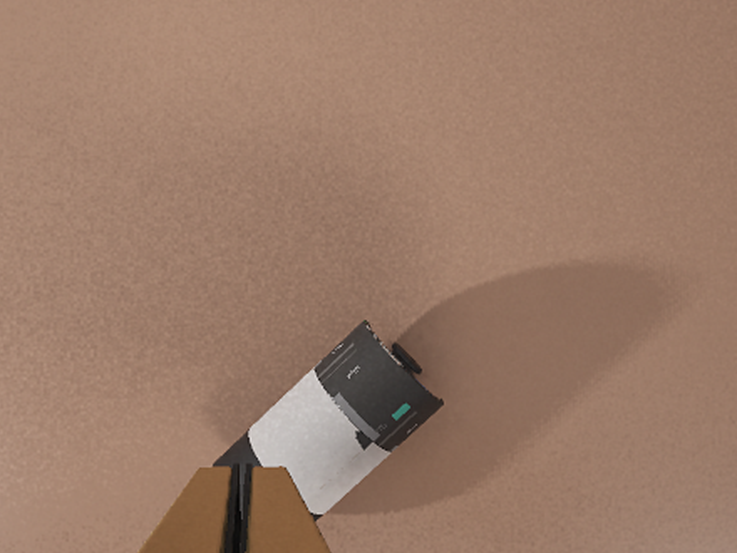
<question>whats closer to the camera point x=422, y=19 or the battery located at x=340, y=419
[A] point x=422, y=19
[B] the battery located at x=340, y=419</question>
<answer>[B] the battery located at x=340, y=419</answer>
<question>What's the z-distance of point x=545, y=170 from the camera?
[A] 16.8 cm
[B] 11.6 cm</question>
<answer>[A] 16.8 cm</answer>
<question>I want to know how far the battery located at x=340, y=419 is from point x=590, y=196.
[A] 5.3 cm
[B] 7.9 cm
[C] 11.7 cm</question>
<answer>[B] 7.9 cm</answer>
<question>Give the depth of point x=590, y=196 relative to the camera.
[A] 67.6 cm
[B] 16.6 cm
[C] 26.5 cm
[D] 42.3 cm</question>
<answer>[B] 16.6 cm</answer>
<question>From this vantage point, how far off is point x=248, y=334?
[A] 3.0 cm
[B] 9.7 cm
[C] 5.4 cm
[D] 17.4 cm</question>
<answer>[D] 17.4 cm</answer>
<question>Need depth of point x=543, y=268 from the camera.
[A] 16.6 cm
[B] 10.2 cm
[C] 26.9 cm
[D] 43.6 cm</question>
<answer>[A] 16.6 cm</answer>
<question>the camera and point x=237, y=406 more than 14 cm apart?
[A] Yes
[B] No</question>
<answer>[A] Yes</answer>
